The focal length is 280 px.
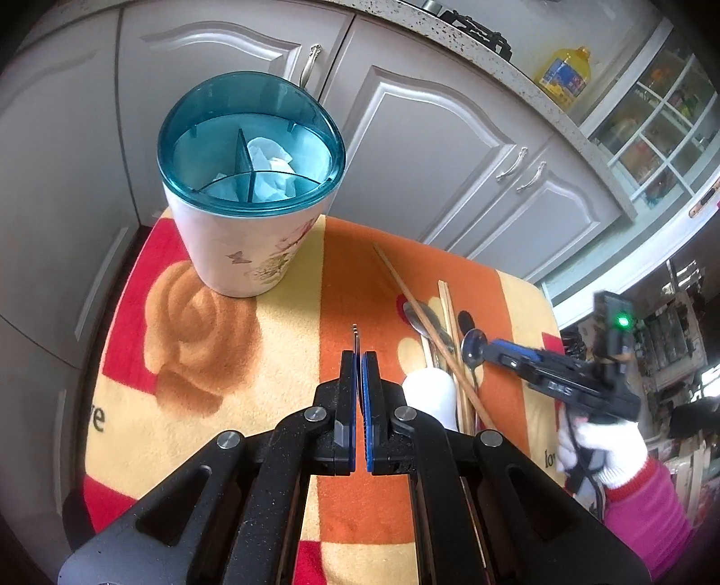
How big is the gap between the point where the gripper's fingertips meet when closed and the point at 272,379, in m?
0.097

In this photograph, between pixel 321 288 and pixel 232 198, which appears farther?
pixel 321 288

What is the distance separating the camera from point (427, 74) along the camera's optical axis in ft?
1.128

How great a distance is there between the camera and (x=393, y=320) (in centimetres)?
26.6

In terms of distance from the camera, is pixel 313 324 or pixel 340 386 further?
pixel 313 324

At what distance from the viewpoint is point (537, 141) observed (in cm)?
41.9

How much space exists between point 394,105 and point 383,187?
0.645 feet

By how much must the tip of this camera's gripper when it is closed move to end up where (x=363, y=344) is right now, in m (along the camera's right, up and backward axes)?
(0.007, -0.009, -0.111)

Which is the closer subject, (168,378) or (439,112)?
(168,378)

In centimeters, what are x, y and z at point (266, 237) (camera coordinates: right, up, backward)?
(-5.0, 3.1, -14.6)

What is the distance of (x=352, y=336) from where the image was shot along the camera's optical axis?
240 millimetres

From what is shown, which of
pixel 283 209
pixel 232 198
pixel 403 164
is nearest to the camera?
pixel 283 209

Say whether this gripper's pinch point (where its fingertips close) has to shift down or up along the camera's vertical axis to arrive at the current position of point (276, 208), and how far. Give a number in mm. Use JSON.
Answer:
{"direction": "up", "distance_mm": 78}

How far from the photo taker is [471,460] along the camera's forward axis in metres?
0.064

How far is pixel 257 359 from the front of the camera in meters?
0.200

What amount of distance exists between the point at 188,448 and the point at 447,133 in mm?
589

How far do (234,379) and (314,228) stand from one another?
171 mm

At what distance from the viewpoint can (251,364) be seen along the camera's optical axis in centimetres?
19.6

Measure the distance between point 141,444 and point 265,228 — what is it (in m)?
0.177

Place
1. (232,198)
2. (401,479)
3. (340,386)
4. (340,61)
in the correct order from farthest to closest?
(340,61), (401,479), (232,198), (340,386)

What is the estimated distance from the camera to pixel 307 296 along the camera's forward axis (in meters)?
0.243

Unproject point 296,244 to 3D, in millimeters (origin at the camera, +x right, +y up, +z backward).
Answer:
(-40, 34, -181)

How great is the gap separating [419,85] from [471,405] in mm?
483

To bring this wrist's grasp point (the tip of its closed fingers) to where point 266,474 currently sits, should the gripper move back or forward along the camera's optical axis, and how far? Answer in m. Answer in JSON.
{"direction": "back", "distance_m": 0.077}

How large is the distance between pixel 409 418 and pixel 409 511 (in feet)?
0.582

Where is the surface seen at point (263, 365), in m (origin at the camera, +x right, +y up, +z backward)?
(-0.071, -0.055, -0.199)

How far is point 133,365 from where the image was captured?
0.510ft
